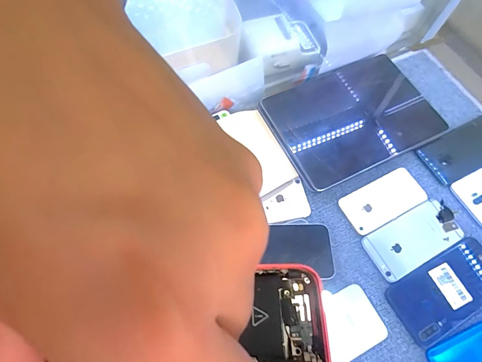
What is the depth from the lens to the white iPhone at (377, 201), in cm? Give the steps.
Edges: (348, 220), (416, 181)
Actual size parallel to the image plane ≈ 11.3 cm
Apparent size = √((416 - 348)² + (220 - 181)²) = 78 px
Focal length ≈ 310 px
Distance = focal length · actual size / apparent size = 310 · 11.3 / 78 = 44.9 cm
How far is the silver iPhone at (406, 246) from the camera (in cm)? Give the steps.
Edges: (380, 272), (456, 223)
Actual size parallel to the image plane ≈ 12.3 cm
Apparent size = √((456 - 380)² + (272 - 223)²) = 90 px
Distance = focal length · actual size / apparent size = 310 · 12.3 / 90 = 42.4 cm
